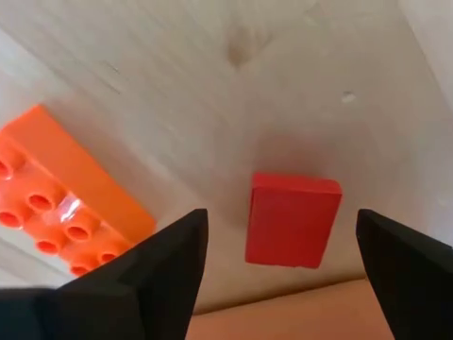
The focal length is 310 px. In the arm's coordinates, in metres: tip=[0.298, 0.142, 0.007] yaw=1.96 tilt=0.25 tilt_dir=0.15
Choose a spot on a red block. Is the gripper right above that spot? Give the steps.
Red block: at (295, 201)
Where the gripper would land: (287, 217)
Offset right in the image ≈ 0.003 m
Offset up in the image ≈ 0.007 m
Image right, in the arm's axes = (cos(yaw), sin(yaw)) = (cos(1.96), sin(1.96)) = (-0.379, 0.925)
Image up, in the arm's axes = (-sin(yaw), cos(yaw)) = (-0.925, -0.379)
Move = offset right * image right + offset up * image up = 0.003 * (-0.379, 0.925) + 0.007 * (-0.925, -0.379) = (-0.008, 0.000) m
Goal = tip + move = (0.298, 0.142) + (-0.008, 0.000) = (0.290, 0.142) m
Length of the move = sqrt((-0.008)^2 + 0.000^2) = 0.008 m
Lined up (within 0.02 m)? 0.008 < 0.02, so yes
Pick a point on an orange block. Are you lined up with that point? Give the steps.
Orange block: at (31, 174)
Where the gripper would land: (287, 217)
Offset right in the image ≈ -0.084 m
Offset up in the image ≈ 0.019 m
Image right, in the arm's axes = (cos(yaw), sin(yaw)) = (cos(1.96), sin(1.96)) = (-0.379, 0.925)
Image up, in the arm's axes = (-sin(yaw), cos(yaw)) = (-0.925, -0.379)
Move = offset right * image right + offset up * image up = -0.084 * (-0.379, 0.925) + 0.019 * (-0.925, -0.379) = (0.014, -0.085) m
Goal = tip + move = (0.298, 0.142) + (0.014, -0.085) = (0.312, 0.057) m
Length of the move = sqrt(0.014^2 + (-0.085)^2) = 0.086 m
Lined up (within 0.02 m)? 0.086 >= 0.02, so no
